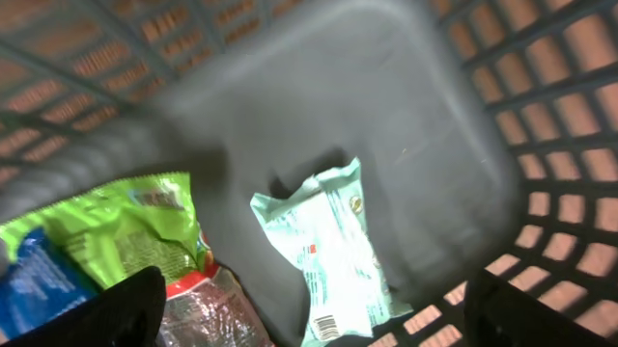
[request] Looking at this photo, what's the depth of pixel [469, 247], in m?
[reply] It's roughly 0.243 m from the lens.
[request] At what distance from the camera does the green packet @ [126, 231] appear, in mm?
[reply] Maybe 202 mm.
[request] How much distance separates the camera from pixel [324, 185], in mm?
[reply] Its depth is about 204 mm.
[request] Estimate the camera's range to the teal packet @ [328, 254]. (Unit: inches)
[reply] The camera is 7.8 in from the teal packet @ [328, 254].
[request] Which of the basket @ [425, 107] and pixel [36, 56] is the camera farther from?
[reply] The basket @ [425, 107] sits farther back.
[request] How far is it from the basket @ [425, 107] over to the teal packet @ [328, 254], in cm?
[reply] Approximately 13.4 cm.
